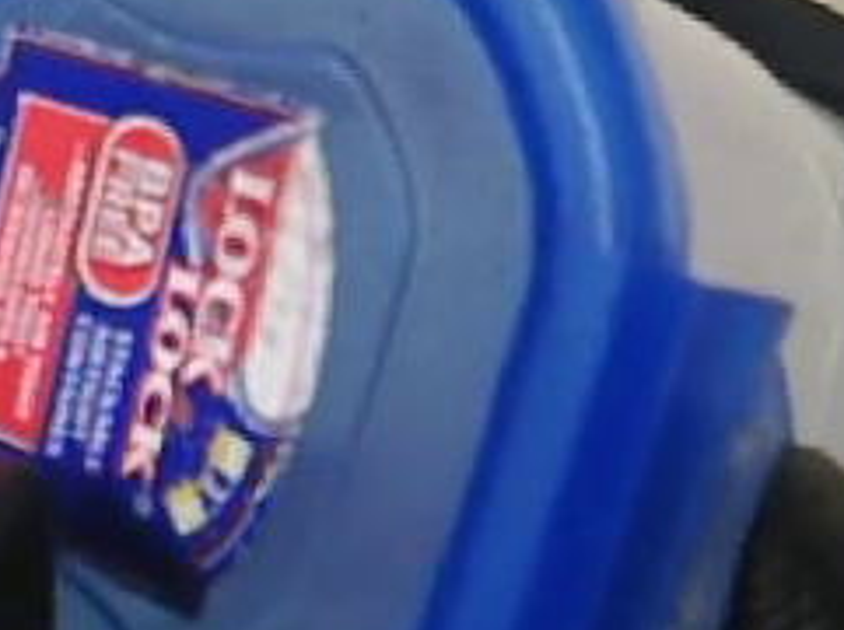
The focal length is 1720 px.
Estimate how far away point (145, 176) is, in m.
0.112
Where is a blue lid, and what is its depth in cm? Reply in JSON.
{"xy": [211, 159], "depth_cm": 10.9}
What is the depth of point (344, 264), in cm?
10.1
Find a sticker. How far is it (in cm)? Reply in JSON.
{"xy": [127, 257], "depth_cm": 11.2}
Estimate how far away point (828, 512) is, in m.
0.105
